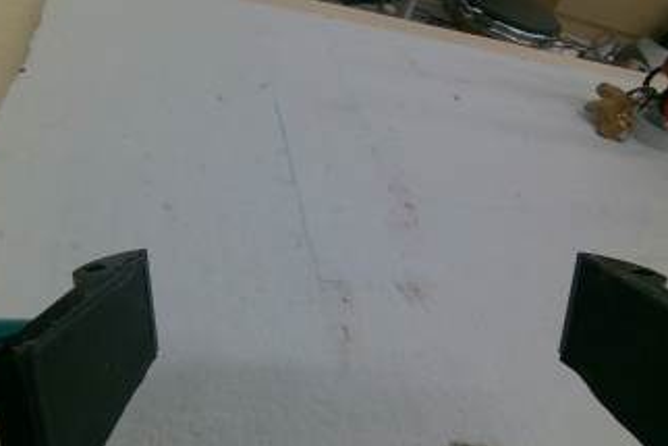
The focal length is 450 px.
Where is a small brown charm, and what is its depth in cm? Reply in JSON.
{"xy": [615, 106], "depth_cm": 36.9}
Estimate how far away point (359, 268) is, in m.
0.20
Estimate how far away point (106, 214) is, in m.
0.19
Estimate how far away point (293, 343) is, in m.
0.17
